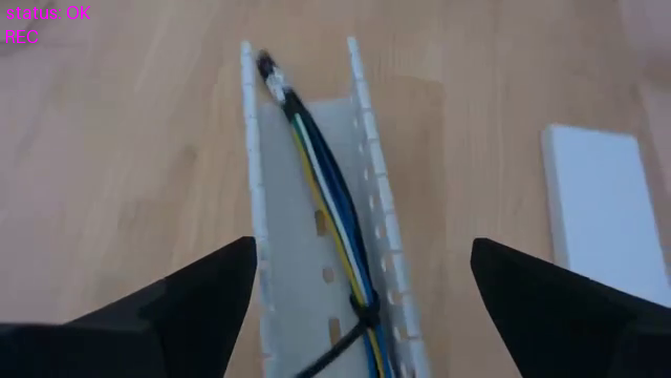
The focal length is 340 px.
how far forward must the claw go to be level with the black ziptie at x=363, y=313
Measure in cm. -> 2.8 centimetres
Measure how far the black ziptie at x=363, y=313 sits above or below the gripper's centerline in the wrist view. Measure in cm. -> 4.8 centimetres down
